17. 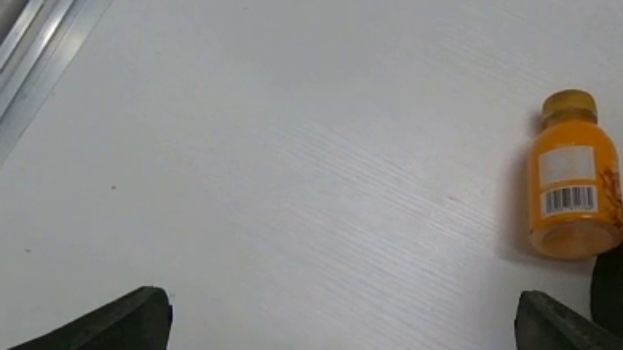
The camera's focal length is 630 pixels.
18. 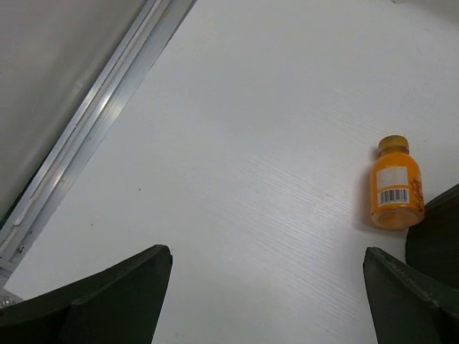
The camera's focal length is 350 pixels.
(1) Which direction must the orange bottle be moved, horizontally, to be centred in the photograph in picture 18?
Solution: left
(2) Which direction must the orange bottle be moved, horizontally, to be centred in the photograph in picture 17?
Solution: left
